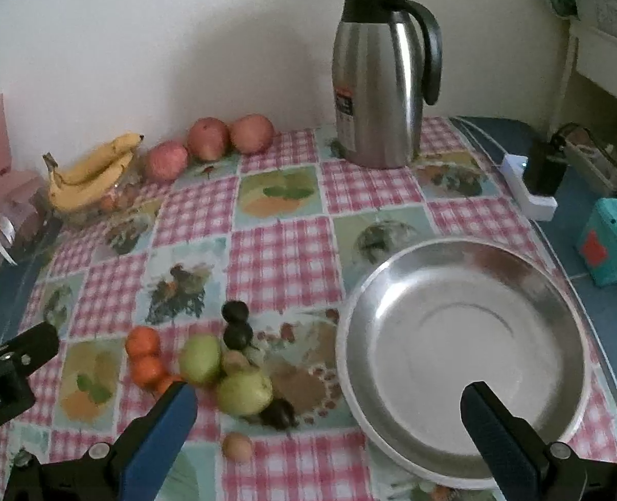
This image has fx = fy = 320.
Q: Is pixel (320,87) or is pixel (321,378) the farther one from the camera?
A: pixel (320,87)
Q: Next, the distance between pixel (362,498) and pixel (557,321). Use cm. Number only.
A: 24.3
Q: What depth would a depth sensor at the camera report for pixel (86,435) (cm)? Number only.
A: 23.6
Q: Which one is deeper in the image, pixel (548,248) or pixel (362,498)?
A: pixel (548,248)
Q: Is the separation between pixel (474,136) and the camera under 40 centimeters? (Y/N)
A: N
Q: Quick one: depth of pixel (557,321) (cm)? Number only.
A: 22.8
